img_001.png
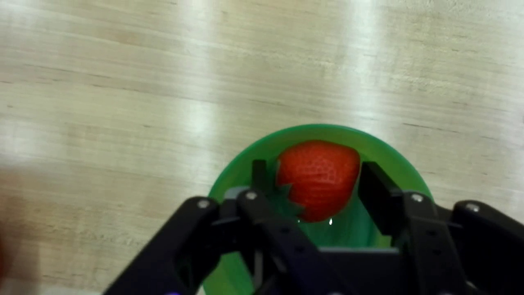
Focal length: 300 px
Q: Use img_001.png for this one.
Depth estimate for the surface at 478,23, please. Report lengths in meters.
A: 0.193 m
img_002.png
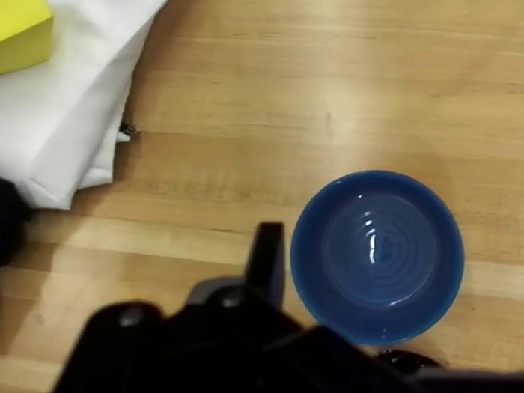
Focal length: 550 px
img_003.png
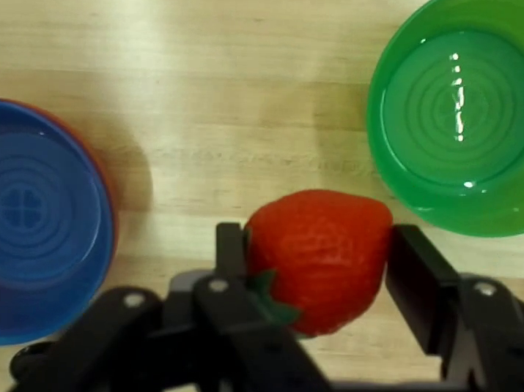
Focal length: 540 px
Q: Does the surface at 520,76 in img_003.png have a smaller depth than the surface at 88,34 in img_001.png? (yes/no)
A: no
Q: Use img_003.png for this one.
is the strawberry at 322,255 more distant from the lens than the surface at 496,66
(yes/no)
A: no
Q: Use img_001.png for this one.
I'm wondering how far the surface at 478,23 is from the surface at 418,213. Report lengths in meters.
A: 0.157 m
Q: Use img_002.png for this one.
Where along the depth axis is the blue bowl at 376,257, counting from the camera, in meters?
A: 0.414 m
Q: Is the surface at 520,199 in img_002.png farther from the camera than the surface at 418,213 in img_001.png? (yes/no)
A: yes
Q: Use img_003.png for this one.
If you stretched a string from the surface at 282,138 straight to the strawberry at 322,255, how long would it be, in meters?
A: 0.159 m
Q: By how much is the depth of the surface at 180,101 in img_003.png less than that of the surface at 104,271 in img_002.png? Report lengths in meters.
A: 0.210 m
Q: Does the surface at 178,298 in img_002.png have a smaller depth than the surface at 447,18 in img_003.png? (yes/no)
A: no
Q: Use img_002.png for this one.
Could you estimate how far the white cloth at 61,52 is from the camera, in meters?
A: 0.483 m
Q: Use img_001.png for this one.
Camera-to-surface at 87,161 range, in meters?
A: 0.195 m
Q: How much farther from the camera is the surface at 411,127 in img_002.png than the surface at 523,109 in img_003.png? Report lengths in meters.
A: 0.120 m
